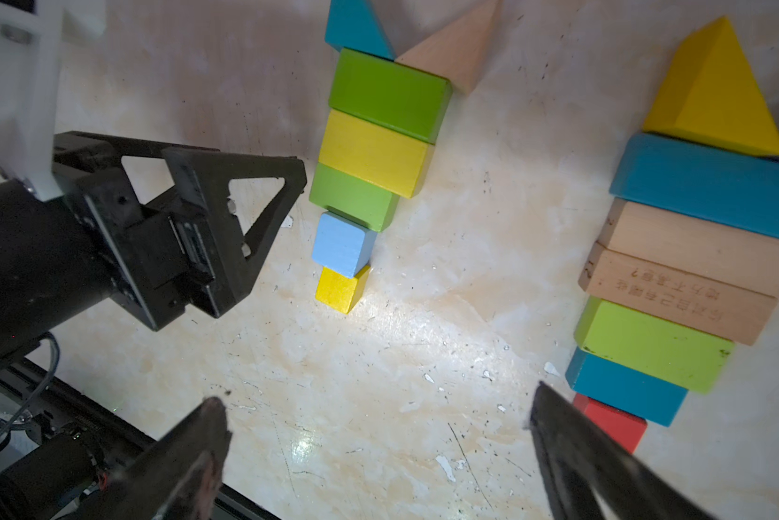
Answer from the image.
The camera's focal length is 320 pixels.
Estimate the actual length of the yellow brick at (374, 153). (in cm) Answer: 6.3 centimetres.
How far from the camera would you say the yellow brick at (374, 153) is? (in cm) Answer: 17.8 centimetres.
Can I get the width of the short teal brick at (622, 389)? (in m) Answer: 0.023 metres.
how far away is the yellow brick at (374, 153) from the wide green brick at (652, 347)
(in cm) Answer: 17.7 centimetres.
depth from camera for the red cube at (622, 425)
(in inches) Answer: 7.0 inches.
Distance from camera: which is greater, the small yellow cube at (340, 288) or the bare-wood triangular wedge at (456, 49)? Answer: The small yellow cube.
